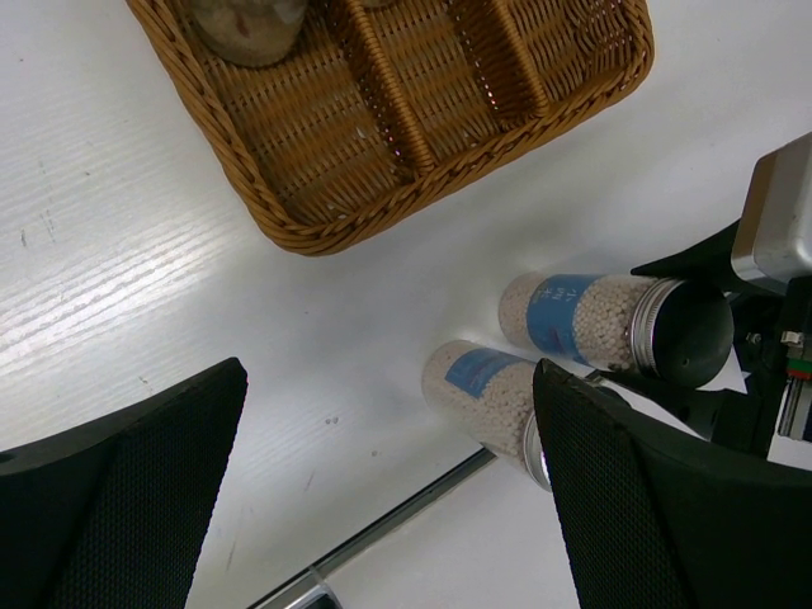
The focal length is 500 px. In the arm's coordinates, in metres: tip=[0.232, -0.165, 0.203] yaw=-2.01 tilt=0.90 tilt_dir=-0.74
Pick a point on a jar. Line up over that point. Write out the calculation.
Jar: at (251, 32)
Where the gripper would land: (298, 322)
Offset right in the picture ~ -0.030 m
Offset up in the picture ~ 0.166 m
Picture right, in the arm's axes = (cos(yaw), sin(yaw)) = (cos(-2.01), sin(-2.01)) = (-0.425, -0.905)
Picture up, in the arm's axes = (-sin(yaw), cos(yaw)) = (0.905, -0.425)
Move = offset right * picture right + offset up * picture up = -0.030 * (-0.425, -0.905) + 0.166 * (0.905, -0.425) = (0.163, -0.043) m
New position = tip + move = (0.232, -0.165) + (0.163, -0.043) = (0.395, -0.208) m
Length of the move = sqrt(0.163**2 + (-0.043)**2) = 0.169 m
Already lined up (within 0.02 m)? 0.169 >= 0.02, so no
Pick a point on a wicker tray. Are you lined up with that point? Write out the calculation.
Wicker tray: at (399, 102)
Where the gripper would land: (298, 322)
Offset right in the picture ~ 0.047 m
Offset up in the picture ~ 0.127 m
Picture right, in the arm's axes = (cos(yaw), sin(yaw)) = (cos(-2.01), sin(-2.01)) = (-0.425, -0.905)
Picture up, in the arm's axes = (-sin(yaw), cos(yaw)) = (0.905, -0.425)
Move = offset right * picture right + offset up * picture up = 0.047 * (-0.425, -0.905) + 0.127 * (0.905, -0.425) = (0.095, -0.097) m
New position = tip + move = (0.232, -0.165) + (0.095, -0.097) = (0.327, -0.262) m
Length of the move = sqrt(0.095**2 + (-0.097)**2) = 0.136 m
Lined up (within 0.02 m)? 0.136 >= 0.02, so no
